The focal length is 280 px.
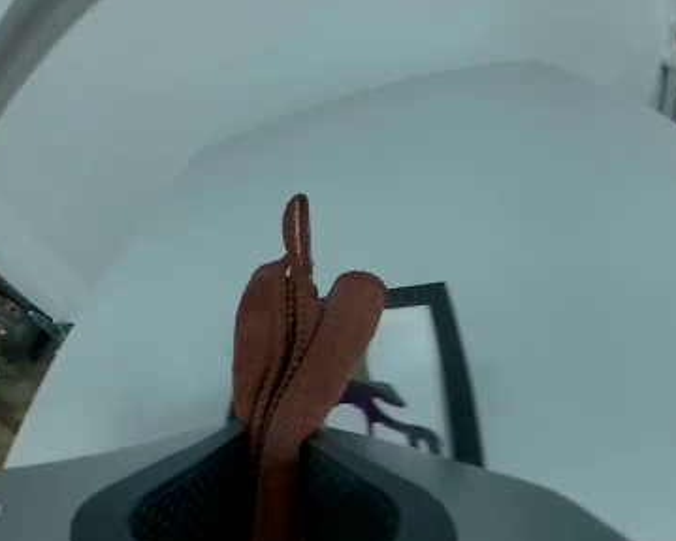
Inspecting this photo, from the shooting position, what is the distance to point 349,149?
40.7 centimetres

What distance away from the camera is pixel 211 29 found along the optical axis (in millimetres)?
602

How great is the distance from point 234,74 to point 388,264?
80.4 cm

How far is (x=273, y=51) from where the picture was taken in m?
0.666

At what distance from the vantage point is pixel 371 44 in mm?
662

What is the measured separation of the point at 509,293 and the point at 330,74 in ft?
2.565

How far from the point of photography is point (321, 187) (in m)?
0.345

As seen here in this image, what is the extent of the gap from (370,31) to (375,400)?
0.848 metres

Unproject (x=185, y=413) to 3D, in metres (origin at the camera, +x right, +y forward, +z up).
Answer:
(-0.109, 0.173, -0.106)

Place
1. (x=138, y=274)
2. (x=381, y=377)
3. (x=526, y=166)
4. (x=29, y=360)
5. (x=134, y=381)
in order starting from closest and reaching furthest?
1. (x=381, y=377)
2. (x=134, y=381)
3. (x=526, y=166)
4. (x=138, y=274)
5. (x=29, y=360)

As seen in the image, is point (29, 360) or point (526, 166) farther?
point (29, 360)

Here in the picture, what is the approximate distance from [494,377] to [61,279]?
2185mm

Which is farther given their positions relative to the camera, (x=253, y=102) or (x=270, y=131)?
(x=253, y=102)

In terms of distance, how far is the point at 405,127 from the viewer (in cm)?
41.6

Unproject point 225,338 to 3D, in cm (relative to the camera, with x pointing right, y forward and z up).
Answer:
(-9.1, 21.4, -5.5)

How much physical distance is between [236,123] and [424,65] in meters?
0.573

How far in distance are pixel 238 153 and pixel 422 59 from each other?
562mm

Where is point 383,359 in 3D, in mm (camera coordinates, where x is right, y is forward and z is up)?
(29, 174, -55)

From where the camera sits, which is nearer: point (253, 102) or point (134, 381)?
point (134, 381)

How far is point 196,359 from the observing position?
206 millimetres

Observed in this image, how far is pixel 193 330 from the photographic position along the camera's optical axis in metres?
0.229

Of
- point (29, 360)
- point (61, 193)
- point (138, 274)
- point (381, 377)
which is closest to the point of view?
point (381, 377)

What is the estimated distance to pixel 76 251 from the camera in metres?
1.195
